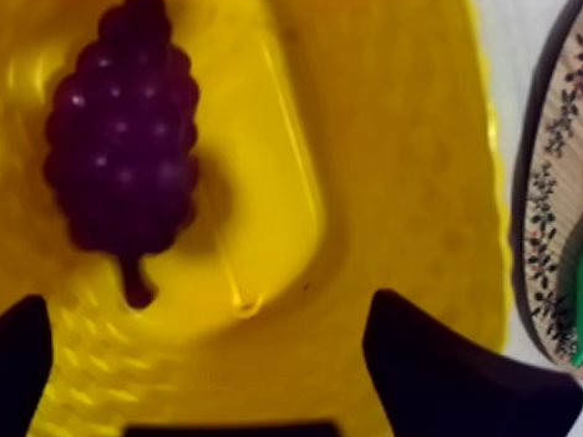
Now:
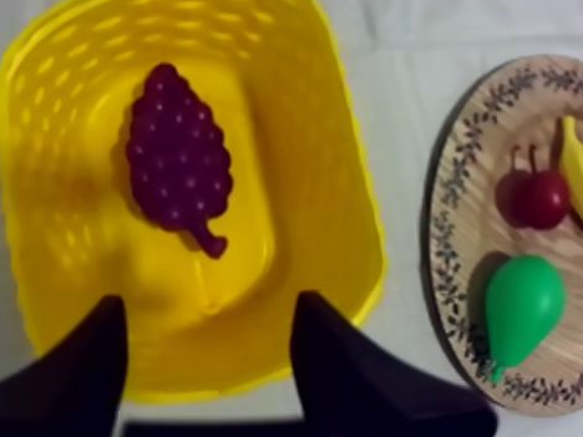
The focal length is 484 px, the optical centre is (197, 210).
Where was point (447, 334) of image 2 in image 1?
[532, 312]
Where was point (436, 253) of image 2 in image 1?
[532, 219]
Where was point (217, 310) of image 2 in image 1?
[252, 307]
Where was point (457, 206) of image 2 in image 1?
[561, 154]
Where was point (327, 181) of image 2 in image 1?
[420, 174]
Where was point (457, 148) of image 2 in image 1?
[567, 77]
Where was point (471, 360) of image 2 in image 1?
[552, 337]
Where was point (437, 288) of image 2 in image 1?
[528, 261]
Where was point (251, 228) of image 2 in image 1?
[292, 198]
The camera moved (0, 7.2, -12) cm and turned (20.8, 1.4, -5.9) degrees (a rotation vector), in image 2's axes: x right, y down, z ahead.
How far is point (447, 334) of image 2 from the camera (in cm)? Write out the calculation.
In image 1: (532, 312)
Lens distortion: too large to triangulate
Depth by eye ≈ 32.5 cm
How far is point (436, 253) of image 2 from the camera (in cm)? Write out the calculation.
In image 1: (532, 219)
Lens distortion: too large to triangulate
Depth by eye ≈ 33.2 cm
